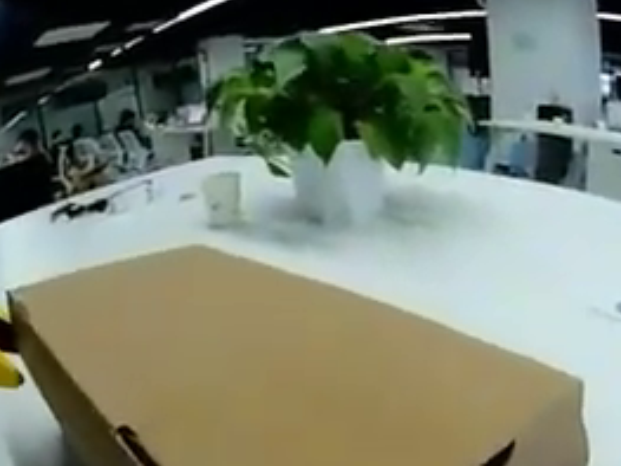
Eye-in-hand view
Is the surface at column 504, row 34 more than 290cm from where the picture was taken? Yes
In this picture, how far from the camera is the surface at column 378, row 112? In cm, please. Approx. 67.4cm
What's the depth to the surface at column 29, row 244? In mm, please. Approx. 967mm
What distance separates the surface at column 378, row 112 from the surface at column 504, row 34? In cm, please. Approx. 550.0cm
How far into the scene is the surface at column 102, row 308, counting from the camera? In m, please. Approx. 0.251m
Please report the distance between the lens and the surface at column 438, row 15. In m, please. Approx. 5.820m
